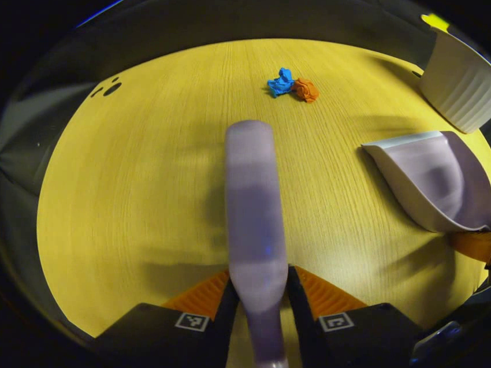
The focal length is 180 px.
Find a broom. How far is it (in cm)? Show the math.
Position in the image: (254, 208)
Opposite edges: (228, 258), (286, 255)
Size in pixels = √((286 − 228)² + (258 − 255)²) = 58 px
Physical size ≈ 3.7 cm
Depth = focal length × physical size ÷ size in pixels = 180 × 3.7 ÷ 58 = 11.5 cm
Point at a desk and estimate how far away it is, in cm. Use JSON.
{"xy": [134, 179], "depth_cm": 17.7}
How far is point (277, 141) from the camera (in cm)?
18.9
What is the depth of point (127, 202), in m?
0.168
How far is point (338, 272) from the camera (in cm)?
14.2
